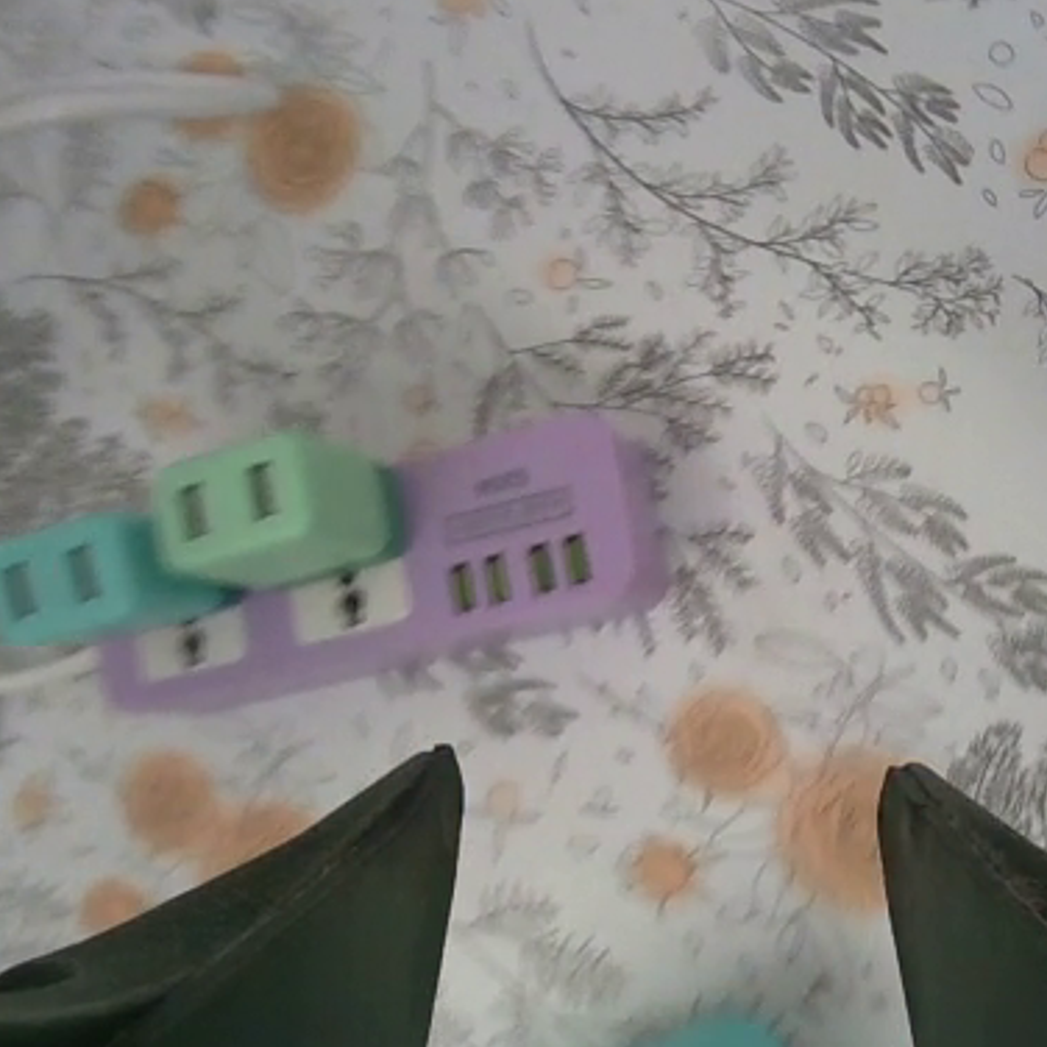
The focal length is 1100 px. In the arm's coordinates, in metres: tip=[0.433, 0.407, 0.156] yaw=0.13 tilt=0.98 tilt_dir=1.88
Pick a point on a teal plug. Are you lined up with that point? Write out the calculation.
Teal plug: pixel (282, 508)
Going straight down, the gripper lands at: (811, 763)
Offset right in the image ~ -0.107 m
Offset up in the image ~ 0.056 m
Image right, in the arm's axes = (cos(yaw), sin(yaw)) = (cos(0.13), sin(0.13)) = (0.992, 0.130)
Image up, in the arm's axes = (-sin(yaw), cos(yaw)) = (-0.130, 0.992)
Move = offset right * image right + offset up * image up = -0.107 * (0.992, 0.130) + 0.056 * (-0.130, 0.992) = (-0.113, 0.042) m
Goal = tip + move = (0.433, 0.407) + (-0.113, 0.042) = (0.320, 0.449) m
Length of the move = sqrt((-0.113)**2 + 0.042**2) = 0.121 m
Lined up (within 0.02 m)? 0.121 >= 0.02, so no
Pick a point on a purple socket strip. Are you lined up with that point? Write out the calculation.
Purple socket strip: pixel (530, 519)
Going straight down, the gripper lands at: (811, 763)
Offset right in the image ~ -0.067 m
Offset up in the image ~ 0.061 m
Image right, in the arm's axes = (cos(yaw), sin(yaw)) = (cos(0.13), sin(0.13)) = (0.992, 0.130)
Image up, in the arm's axes = (-sin(yaw), cos(yaw)) = (-0.130, 0.992)
Move = offset right * image right + offset up * image up = -0.067 * (0.992, 0.130) + 0.061 * (-0.130, 0.992) = (-0.074, 0.052) m
Goal = tip + move = (0.433, 0.407) + (-0.074, 0.052) = (0.359, 0.459) m
Length of the move = sqrt((-0.074)**2 + 0.052**2) = 0.090 m
Lined up (within 0.02 m)? 0.090 >= 0.02, so no
